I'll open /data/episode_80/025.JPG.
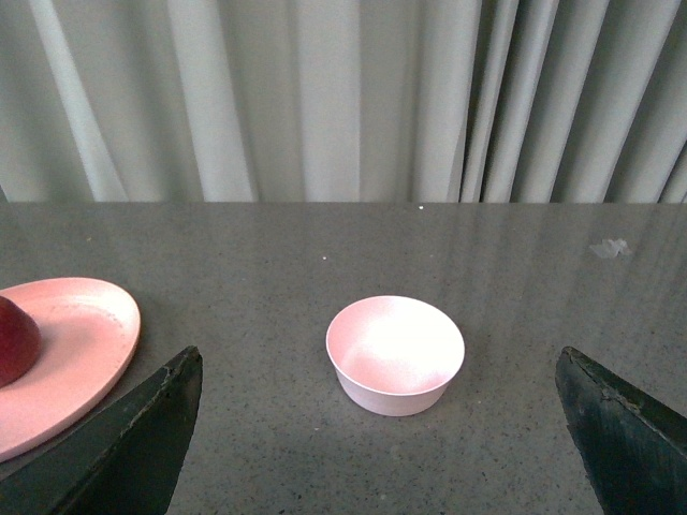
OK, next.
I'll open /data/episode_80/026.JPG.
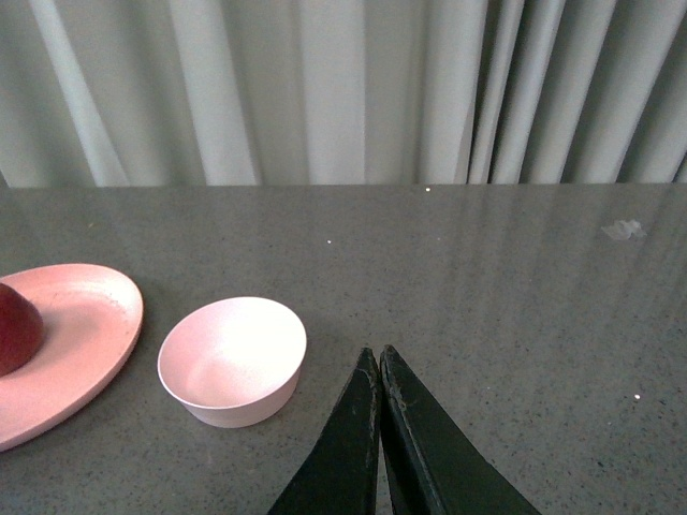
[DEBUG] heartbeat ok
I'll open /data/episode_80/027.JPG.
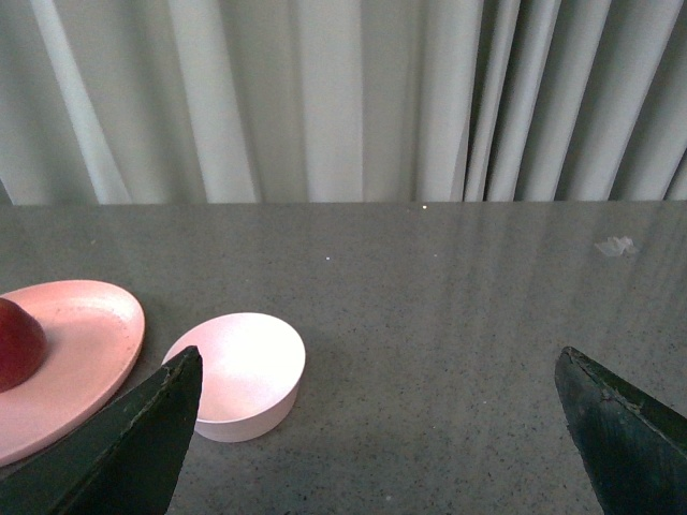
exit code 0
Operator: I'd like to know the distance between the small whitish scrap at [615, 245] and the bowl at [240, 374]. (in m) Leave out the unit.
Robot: 0.536
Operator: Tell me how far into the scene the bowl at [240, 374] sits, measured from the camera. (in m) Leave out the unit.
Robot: 0.402
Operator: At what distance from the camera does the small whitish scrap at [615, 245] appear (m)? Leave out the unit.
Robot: 0.599
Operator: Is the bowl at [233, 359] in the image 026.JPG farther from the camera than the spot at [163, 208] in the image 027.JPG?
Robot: nope
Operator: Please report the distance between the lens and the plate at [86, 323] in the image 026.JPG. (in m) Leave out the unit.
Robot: 0.434
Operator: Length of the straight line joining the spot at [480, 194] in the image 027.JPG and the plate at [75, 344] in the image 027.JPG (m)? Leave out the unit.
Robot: 0.608
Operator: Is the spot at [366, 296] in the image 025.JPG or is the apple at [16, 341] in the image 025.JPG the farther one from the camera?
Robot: spot at [366, 296] in the image 025.JPG
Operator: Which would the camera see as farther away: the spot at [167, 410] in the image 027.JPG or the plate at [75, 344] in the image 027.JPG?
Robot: plate at [75, 344] in the image 027.JPG
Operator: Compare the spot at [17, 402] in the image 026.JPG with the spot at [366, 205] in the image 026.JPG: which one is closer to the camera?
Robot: spot at [17, 402] in the image 026.JPG
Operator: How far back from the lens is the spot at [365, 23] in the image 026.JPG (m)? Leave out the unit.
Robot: 0.561
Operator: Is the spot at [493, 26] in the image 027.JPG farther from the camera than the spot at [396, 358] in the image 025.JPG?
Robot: yep
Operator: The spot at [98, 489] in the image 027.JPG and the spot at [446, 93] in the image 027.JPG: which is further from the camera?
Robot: spot at [446, 93] in the image 027.JPG
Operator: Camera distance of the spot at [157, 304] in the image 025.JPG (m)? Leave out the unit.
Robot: 0.494
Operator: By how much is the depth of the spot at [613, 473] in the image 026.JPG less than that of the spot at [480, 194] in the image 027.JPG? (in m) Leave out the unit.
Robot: 0.410
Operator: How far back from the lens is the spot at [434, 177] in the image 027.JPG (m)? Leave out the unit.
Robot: 0.693
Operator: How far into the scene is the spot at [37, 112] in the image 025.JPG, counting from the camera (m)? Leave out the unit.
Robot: 0.664
